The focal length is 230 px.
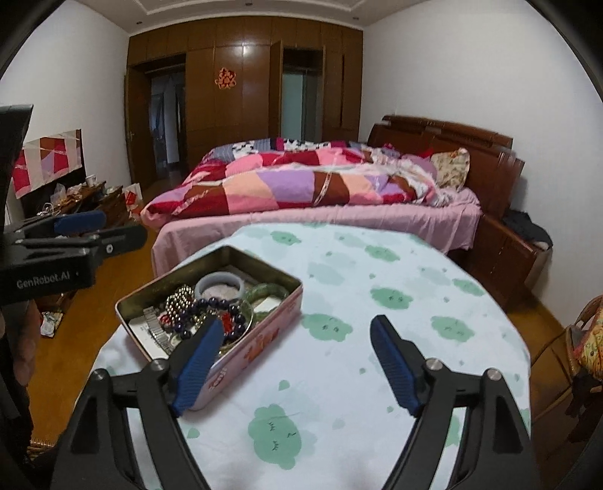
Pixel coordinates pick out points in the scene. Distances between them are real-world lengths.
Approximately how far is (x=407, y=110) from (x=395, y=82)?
0.490m

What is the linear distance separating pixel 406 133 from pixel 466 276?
2293mm

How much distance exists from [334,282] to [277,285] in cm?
9.3

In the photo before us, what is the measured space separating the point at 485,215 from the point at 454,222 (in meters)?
0.347

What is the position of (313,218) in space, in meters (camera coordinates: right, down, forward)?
(0.083, -0.167, 0.972)

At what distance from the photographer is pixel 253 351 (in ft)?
0.749

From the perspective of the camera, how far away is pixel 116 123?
6.330ft

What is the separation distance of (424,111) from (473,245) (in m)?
1.595

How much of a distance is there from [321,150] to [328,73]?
2.397 meters

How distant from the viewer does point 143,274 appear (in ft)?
4.279

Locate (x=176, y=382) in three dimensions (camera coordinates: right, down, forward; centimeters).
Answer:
(-4.1, 4.4, 6.4)

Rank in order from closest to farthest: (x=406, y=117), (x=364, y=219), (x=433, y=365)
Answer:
(x=433, y=365) < (x=364, y=219) < (x=406, y=117)

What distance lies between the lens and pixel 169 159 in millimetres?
4029

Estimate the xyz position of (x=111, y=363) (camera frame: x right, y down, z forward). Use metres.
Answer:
(-0.218, 0.126, 0.189)

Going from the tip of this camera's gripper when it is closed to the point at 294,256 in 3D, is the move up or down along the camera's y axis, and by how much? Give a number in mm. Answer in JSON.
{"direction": "up", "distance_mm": 38}

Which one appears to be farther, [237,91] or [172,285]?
[237,91]

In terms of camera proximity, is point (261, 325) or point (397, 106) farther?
point (397, 106)

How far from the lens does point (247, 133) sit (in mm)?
2913

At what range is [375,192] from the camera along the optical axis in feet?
3.634

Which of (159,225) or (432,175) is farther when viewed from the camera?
(432,175)

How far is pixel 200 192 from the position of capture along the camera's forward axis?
92.7 cm

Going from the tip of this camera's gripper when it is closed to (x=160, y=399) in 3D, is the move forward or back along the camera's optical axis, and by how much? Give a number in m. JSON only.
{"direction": "back", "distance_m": 0.075}

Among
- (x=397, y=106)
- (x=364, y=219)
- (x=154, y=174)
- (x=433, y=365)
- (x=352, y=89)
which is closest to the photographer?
(x=433, y=365)

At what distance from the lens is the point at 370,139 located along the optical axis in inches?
101.81

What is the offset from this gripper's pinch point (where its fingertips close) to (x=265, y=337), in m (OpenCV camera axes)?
(-0.033, 0.051, 0.111)

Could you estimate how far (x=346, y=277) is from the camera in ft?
1.195

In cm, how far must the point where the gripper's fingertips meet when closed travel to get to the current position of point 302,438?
13.1
